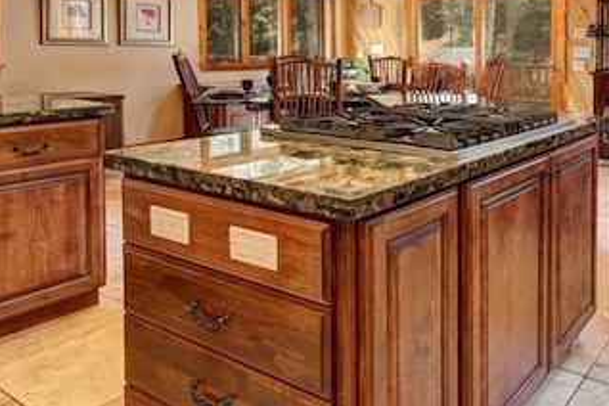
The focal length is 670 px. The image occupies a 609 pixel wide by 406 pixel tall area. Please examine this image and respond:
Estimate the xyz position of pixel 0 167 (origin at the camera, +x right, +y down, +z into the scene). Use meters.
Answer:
(-1.06, -0.13, 2.55)

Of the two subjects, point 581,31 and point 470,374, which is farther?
point 581,31

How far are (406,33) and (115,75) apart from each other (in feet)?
12.4

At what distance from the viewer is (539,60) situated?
747cm

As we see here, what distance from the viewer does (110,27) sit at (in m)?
6.59

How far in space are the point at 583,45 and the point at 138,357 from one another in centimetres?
679

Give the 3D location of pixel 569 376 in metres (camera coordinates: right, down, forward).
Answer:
(0.92, 0.60, 2.21)

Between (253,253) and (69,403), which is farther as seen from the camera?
(69,403)

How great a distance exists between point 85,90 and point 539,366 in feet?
18.2

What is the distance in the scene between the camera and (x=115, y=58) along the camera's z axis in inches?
264

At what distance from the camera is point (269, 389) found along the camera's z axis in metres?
1.29

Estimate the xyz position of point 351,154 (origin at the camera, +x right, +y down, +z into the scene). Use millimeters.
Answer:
(115, -115, 1576)

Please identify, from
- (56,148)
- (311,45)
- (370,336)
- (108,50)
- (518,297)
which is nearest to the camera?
(370,336)

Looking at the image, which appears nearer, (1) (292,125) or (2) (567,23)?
(1) (292,125)

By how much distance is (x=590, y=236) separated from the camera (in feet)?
7.49

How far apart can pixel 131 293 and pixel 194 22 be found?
6182 mm

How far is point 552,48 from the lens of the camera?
24.0 ft

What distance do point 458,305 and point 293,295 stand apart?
43 centimetres

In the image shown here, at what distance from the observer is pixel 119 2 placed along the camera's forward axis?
6646mm

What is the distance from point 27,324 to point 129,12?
456 centimetres

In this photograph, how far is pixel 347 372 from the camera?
1175mm

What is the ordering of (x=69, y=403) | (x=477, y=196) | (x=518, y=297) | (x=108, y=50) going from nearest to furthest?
(x=477, y=196), (x=518, y=297), (x=69, y=403), (x=108, y=50)

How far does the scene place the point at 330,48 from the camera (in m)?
9.08
